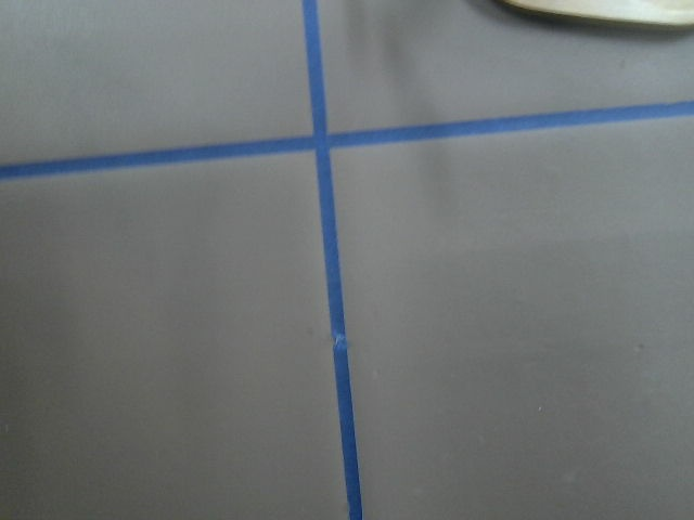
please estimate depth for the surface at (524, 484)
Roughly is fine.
35 cm
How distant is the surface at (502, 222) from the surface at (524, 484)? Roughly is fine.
18 cm
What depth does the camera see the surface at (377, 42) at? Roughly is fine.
34 cm
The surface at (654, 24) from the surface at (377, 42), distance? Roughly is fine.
18 cm
